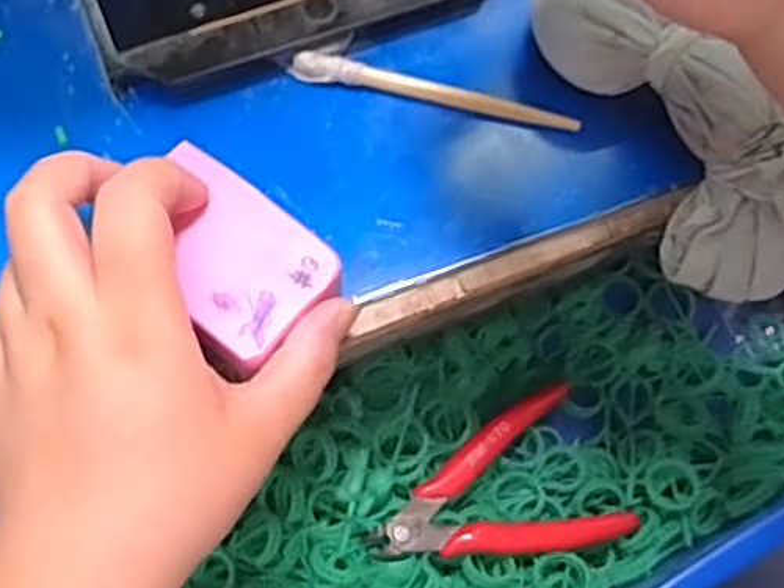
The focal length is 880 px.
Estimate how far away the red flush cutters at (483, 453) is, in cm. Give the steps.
Edge pixels: (381, 538), (640, 520)
Actual span ≈ 11.8 cm
Apparent span = √((640 - 381)² + (538 - 520)²) = 260 px
Distance = focal length × actual span / apparent span = 880 × 11.8 / 260 = 39.9 cm
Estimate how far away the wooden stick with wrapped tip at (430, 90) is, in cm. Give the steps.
Edge pixels: (286, 65), (582, 124)
Actual span ≈ 10.9 cm
Apparent span = √((582 - 286)² + (124 - 65)²) = 302 px
Distance = focal length × actual span / apparent span = 880 × 10.9 / 302 = 31.8 cm
